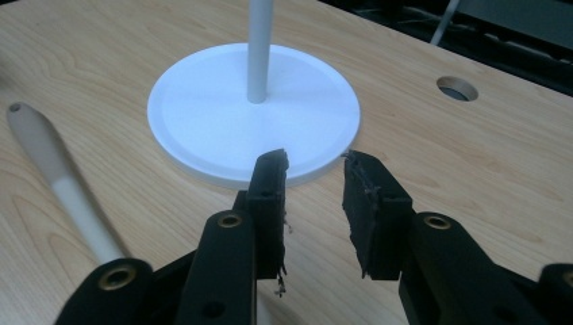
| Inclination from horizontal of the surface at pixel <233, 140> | 1 deg |
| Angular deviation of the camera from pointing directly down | 40 deg |
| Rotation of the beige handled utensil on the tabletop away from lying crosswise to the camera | 44 deg |
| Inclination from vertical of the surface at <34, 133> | 81 deg |
